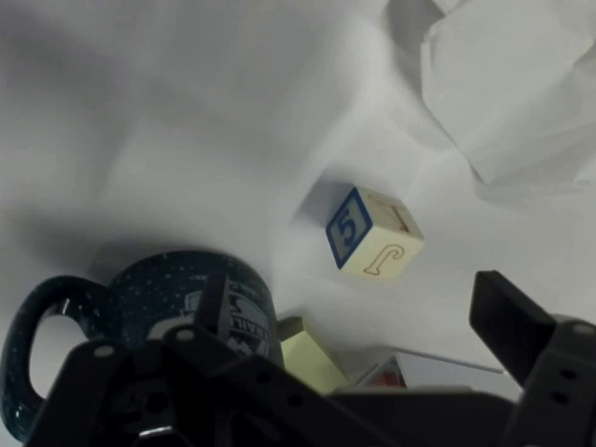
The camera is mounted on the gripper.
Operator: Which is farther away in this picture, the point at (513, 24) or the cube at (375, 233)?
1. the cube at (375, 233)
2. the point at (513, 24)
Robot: 1
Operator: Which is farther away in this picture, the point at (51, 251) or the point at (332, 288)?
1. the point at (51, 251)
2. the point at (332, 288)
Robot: 2
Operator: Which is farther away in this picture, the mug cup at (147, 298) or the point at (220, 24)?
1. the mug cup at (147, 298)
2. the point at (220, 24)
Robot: 1
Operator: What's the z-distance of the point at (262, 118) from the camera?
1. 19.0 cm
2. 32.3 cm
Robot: 1
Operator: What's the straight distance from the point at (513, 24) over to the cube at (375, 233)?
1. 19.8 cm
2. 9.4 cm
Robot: 2
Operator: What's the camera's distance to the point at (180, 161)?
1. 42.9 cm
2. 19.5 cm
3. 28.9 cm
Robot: 2
